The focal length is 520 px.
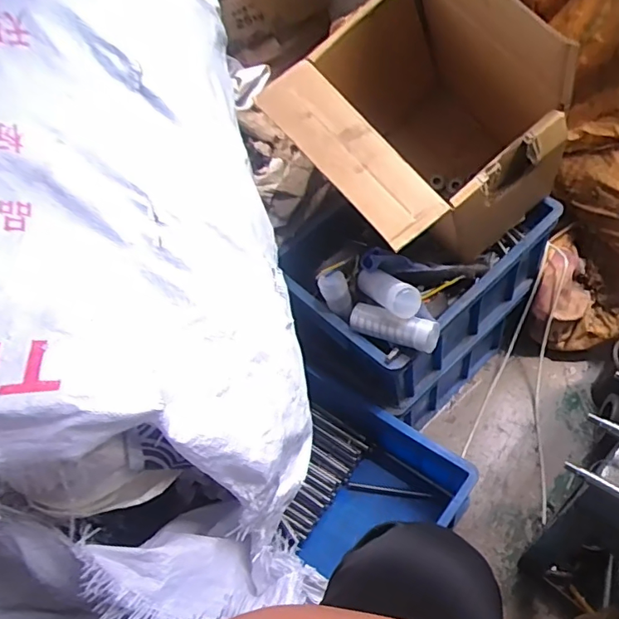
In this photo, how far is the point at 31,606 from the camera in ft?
1.943

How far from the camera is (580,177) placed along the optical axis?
2.951 ft

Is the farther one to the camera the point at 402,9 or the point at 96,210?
the point at 402,9

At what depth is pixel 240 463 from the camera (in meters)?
0.555

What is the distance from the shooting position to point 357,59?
83.7 centimetres

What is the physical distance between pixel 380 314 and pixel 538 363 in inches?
16.86

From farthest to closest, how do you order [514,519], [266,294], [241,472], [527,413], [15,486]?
[527,413], [514,519], [266,294], [241,472], [15,486]

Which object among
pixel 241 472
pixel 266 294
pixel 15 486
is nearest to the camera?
pixel 15 486

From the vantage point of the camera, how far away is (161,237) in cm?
63.6

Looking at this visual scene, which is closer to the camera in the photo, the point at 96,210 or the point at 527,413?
the point at 96,210

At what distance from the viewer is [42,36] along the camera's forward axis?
73.6 centimetres

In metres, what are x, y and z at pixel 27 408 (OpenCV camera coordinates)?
(-0.226, 0.087, 0.464)

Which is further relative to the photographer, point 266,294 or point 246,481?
point 266,294

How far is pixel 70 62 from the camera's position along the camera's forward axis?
721 mm

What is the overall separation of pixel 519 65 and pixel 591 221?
0.340 meters

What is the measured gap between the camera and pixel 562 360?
97.3cm

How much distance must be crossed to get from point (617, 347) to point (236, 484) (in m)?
0.659

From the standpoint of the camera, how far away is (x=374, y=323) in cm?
73.5

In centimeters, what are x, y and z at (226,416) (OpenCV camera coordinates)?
(-8.6, 11.9, 56.9)

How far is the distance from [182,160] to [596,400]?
80.3 centimetres

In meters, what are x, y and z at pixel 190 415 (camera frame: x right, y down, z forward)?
(-0.113, 0.106, 0.521)

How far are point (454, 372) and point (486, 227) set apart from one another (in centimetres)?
30.3

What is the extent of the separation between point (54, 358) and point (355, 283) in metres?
0.439
